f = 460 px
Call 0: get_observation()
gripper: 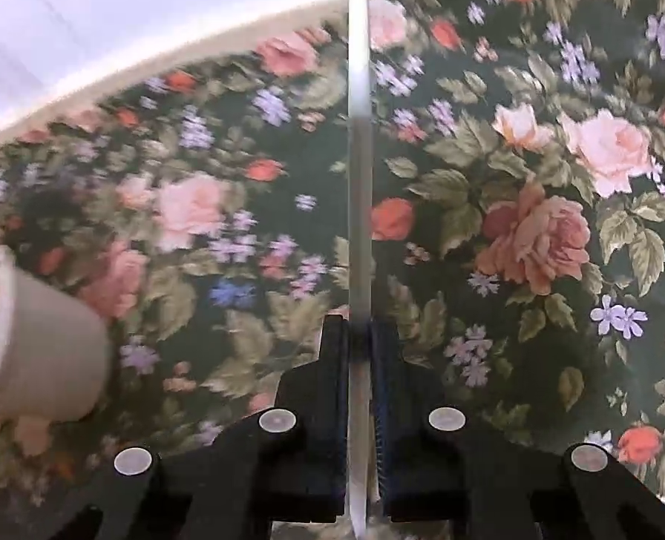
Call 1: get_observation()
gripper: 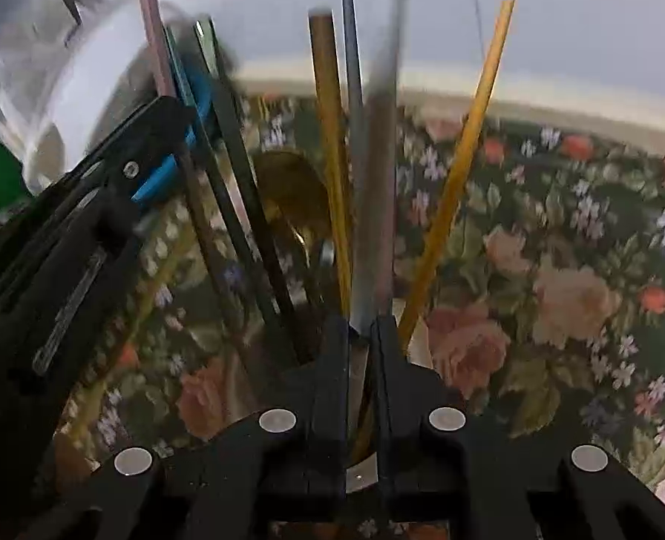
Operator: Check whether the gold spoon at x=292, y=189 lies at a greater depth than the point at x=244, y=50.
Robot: Nope
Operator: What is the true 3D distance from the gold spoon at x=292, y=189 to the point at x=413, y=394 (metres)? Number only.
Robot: 0.11
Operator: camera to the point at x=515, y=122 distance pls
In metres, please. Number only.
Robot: 0.30
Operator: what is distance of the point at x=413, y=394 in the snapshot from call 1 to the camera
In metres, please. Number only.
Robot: 0.09
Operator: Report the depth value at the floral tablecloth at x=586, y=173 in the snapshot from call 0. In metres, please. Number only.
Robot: 0.22
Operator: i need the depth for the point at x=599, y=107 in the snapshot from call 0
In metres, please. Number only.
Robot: 0.23
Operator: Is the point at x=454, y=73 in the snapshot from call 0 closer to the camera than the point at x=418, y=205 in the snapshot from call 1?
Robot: Yep
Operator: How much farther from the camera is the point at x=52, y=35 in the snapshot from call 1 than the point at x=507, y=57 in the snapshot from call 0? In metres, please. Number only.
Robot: 0.05
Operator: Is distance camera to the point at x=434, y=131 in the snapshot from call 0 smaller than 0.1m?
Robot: Nope
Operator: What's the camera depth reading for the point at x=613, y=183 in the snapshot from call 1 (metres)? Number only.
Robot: 0.27
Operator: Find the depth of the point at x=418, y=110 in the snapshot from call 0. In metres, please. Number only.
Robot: 0.26
